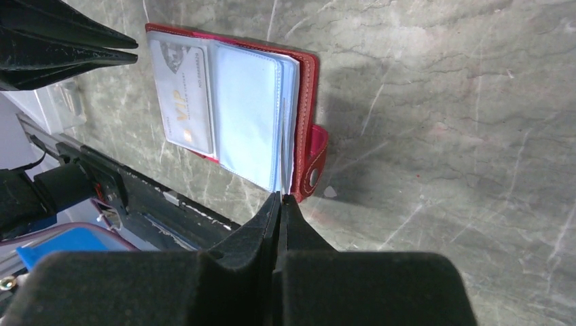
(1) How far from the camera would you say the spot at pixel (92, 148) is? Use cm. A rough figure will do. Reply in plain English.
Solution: The spot at pixel (92, 148) sits 44 cm from the camera.
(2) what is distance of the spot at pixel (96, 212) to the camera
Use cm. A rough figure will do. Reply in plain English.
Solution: The range from the camera to the spot at pixel (96, 212) is 54 cm.
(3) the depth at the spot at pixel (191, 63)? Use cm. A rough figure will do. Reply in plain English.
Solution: In camera coordinates, the spot at pixel (191, 63) has a depth of 21 cm.
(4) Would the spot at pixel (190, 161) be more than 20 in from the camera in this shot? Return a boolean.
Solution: false
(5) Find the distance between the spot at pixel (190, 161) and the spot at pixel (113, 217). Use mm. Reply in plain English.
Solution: The spot at pixel (113, 217) lies at a distance from the spot at pixel (190, 161) of about 312 mm.
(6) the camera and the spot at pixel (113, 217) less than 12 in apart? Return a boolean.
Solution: false
